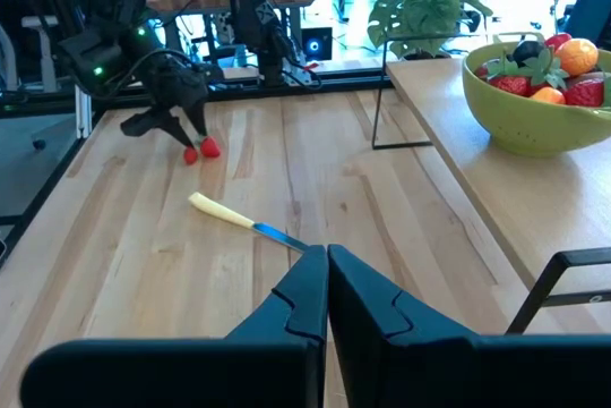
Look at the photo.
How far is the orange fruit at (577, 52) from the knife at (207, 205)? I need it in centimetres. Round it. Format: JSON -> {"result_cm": 43}
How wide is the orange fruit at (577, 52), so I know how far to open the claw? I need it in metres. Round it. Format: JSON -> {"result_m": 0.03}
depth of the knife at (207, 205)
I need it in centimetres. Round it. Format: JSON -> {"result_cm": 51}
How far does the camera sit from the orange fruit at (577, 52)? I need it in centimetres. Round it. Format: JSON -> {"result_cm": 29}
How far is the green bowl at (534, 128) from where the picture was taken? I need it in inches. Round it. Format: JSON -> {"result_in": 11}
